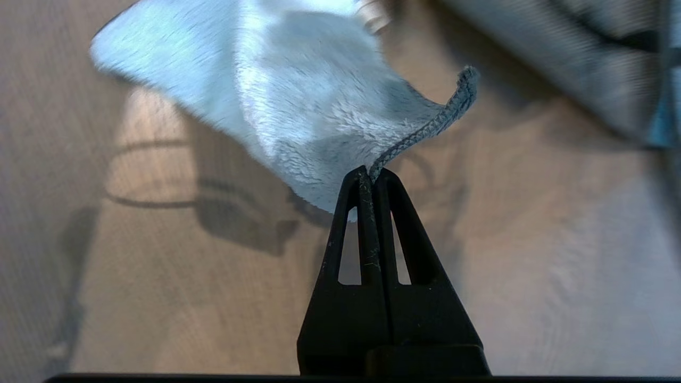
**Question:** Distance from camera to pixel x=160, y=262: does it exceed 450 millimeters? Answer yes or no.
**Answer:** no

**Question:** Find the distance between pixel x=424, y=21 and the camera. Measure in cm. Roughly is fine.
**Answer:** 28 centimeters or so.

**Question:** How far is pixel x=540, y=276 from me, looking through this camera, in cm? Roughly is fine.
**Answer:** Looks like 42 centimeters.

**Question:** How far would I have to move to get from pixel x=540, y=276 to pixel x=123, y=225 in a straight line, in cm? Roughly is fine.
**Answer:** Around 46 centimeters.

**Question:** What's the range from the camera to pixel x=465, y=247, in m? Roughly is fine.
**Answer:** Approximately 0.38 meters.

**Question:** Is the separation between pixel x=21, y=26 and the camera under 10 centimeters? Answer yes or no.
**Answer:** no

